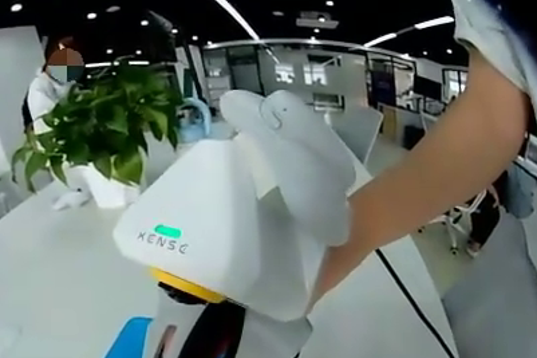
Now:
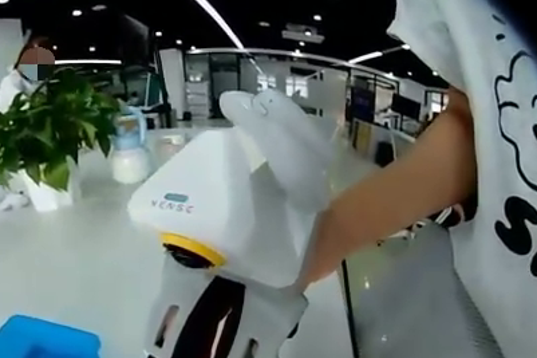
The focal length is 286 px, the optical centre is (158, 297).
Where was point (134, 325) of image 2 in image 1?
hidden
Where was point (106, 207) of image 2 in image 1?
hidden
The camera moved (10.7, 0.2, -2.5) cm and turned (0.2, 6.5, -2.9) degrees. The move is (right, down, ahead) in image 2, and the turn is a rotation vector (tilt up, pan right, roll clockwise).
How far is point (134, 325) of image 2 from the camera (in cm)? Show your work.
Match in image 1: hidden, so can't triangulate
Depth ~ 33.9 cm
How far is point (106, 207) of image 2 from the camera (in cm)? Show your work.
Match in image 1: hidden, so can't triangulate
Depth ~ 61.0 cm
